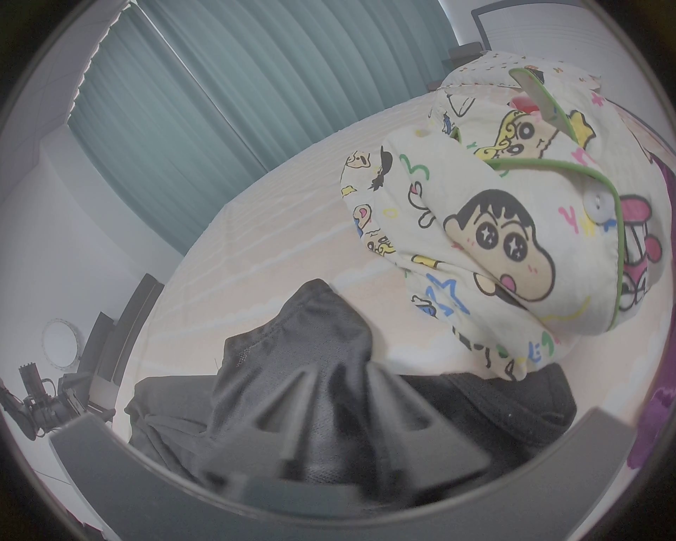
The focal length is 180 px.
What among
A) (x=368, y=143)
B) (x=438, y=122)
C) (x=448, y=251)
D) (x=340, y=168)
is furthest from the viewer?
(x=368, y=143)

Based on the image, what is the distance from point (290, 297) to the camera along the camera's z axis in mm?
179

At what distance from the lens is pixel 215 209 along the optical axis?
5.235ft

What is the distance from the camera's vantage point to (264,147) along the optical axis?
1.173 meters

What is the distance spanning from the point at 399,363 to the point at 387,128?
573 millimetres

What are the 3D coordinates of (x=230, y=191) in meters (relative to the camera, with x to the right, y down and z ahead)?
(-0.993, -0.729, 1.452)

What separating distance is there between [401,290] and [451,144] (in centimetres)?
9.7

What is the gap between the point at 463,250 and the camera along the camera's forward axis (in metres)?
0.079

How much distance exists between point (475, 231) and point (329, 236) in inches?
6.35

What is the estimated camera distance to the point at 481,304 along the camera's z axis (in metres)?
0.068

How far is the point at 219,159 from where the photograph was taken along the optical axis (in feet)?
3.968

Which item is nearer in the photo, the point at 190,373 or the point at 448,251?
the point at 448,251

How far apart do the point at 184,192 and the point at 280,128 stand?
120.0 centimetres

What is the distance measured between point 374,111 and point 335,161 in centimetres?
103.8

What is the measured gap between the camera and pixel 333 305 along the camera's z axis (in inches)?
5.95

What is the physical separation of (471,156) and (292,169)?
0.718 m

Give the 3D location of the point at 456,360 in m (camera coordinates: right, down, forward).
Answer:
(0.065, 0.049, 0.082)

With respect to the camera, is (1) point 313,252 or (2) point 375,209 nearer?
(2) point 375,209

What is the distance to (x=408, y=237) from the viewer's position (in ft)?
0.347

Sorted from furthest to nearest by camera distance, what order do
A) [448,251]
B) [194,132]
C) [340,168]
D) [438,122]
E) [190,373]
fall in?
[194,132]
[340,168]
[190,373]
[438,122]
[448,251]

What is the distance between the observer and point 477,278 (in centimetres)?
7.6

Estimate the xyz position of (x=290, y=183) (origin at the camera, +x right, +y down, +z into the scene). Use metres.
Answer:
(-0.135, -0.249, 0.486)
